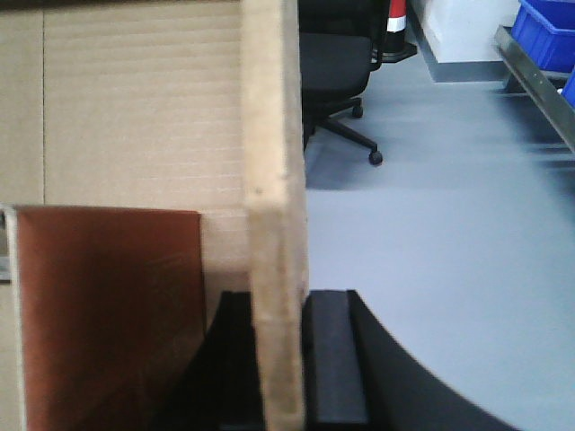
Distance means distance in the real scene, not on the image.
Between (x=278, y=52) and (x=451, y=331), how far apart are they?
116.8 cm

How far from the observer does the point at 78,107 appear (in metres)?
0.281

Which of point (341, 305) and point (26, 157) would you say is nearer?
point (341, 305)

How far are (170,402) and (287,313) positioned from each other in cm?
2.4

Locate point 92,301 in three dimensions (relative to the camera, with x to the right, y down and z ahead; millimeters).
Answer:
(-69, 36, 159)

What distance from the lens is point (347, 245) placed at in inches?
44.14

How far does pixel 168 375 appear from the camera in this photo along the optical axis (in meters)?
0.214

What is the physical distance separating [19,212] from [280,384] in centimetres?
9.8

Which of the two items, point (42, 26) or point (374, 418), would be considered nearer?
point (374, 418)

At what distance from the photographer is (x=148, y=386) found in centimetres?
19.4

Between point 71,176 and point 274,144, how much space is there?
241mm

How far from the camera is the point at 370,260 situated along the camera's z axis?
1101 millimetres

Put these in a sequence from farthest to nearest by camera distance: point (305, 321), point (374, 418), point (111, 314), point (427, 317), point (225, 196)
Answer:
point (427, 317) > point (225, 196) > point (111, 314) > point (305, 321) > point (374, 418)

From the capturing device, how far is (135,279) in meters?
0.187

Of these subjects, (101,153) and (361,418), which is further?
(101,153)

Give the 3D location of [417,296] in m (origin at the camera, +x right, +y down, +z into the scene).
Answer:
(0.320, 0.234, 1.097)

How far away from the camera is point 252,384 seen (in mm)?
80

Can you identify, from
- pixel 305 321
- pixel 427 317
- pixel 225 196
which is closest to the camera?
pixel 305 321

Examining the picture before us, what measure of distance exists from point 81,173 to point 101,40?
8.4cm

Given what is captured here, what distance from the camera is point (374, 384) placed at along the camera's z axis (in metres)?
0.073

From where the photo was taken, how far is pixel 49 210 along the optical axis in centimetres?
13.8

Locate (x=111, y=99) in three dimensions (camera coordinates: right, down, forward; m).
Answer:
(-0.110, -0.065, 0.280)

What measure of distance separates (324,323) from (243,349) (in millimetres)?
17
